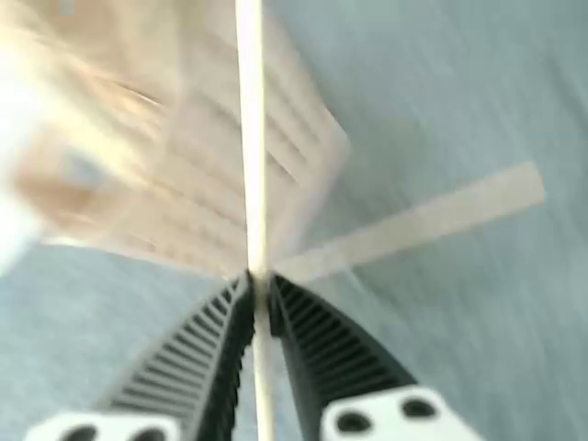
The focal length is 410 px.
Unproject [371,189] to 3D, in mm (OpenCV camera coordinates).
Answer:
(51, -22, 274)

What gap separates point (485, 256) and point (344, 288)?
0.087 m

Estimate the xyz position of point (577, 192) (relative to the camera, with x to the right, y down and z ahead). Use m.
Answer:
(0.158, -0.017, 0.232)

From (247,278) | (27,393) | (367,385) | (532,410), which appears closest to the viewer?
(367,385)

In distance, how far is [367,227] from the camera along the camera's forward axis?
0.272m

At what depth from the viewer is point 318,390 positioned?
81mm

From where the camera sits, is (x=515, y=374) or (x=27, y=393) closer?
(x=515, y=374)

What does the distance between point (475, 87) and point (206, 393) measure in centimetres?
24.9

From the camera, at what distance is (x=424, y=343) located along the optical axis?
0.814 ft

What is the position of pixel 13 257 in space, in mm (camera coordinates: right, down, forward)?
(-282, 34, 418)

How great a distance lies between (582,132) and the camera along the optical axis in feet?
0.770

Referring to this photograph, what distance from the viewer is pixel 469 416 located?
0.233m

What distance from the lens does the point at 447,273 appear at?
24.9 centimetres

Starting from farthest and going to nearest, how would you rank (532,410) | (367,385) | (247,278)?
1. (532,410)
2. (247,278)
3. (367,385)

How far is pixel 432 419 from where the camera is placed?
72mm

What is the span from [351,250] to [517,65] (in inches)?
5.92

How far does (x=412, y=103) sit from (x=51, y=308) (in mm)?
353

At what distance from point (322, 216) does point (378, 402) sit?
21.3 cm

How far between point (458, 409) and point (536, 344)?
0.056 metres

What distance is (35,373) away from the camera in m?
0.373

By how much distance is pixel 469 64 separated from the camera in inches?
10.28

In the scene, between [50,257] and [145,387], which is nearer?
[145,387]

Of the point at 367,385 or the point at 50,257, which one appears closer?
the point at 367,385
